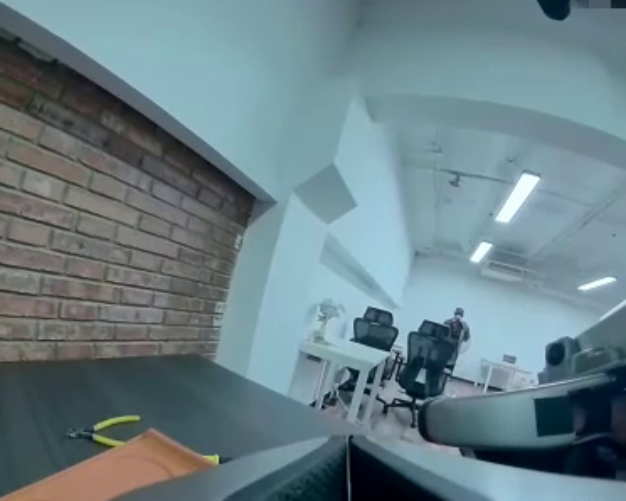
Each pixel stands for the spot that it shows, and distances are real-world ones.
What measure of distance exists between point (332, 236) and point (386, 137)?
144.7 centimetres

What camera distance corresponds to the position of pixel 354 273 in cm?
265.1

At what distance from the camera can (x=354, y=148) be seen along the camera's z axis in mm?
1268

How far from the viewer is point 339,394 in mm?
2632

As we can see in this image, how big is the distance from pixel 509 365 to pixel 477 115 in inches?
200.20

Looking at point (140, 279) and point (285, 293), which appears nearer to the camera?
point (140, 279)

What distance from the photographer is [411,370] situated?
233.6 centimetres

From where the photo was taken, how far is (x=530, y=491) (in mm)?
31

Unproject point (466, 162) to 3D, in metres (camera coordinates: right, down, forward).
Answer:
(1.805, -1.156, 2.792)

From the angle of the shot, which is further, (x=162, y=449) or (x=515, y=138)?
(x=515, y=138)

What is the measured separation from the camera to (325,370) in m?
2.118

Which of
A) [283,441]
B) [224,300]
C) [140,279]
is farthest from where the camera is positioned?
[224,300]

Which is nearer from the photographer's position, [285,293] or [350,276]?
[285,293]

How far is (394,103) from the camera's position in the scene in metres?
1.275

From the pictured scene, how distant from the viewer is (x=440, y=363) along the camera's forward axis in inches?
87.18

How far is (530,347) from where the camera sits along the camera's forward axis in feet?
12.440

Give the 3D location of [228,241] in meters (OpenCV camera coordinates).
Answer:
(-0.365, -0.047, 1.101)

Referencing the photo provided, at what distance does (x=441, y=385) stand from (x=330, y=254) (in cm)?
188.5

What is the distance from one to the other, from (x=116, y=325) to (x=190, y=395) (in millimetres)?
411

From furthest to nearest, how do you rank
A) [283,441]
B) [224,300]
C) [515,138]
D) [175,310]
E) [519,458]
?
[515,138], [224,300], [175,310], [283,441], [519,458]

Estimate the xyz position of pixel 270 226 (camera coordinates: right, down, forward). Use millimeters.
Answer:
(-187, -109, 1136)

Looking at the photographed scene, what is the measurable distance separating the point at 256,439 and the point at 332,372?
2.150 meters

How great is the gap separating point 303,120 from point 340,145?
0.849 ft
